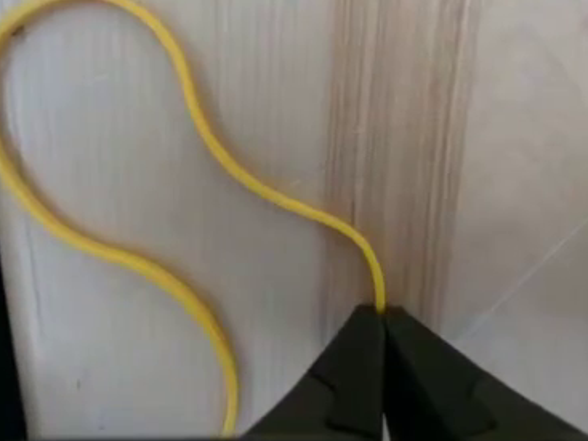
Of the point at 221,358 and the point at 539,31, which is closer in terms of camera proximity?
the point at 539,31

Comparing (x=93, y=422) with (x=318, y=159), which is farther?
(x=93, y=422)

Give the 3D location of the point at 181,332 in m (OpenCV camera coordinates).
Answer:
(-0.023, 0.024, 0.111)

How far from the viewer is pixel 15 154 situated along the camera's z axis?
104mm

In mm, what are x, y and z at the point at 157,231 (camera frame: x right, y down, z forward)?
(-26, 2, 104)

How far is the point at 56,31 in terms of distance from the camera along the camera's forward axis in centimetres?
9.7

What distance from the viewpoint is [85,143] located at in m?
0.101

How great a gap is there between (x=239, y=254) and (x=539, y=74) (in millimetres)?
64

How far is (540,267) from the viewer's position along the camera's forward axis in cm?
9.7

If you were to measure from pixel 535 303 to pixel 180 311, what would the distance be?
0.072 meters

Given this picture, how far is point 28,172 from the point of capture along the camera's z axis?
104mm

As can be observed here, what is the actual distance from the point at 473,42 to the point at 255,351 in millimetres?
72

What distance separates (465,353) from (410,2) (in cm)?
6.7

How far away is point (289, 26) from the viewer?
3.56 inches

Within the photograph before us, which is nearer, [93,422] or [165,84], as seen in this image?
[165,84]

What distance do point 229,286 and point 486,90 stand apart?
0.199ft

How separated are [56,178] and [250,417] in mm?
63

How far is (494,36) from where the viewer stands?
0.087 metres

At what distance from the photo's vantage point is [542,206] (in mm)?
94

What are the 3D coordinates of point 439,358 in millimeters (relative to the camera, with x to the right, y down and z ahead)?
(22, 21, 77)

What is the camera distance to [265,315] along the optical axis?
0.348 feet
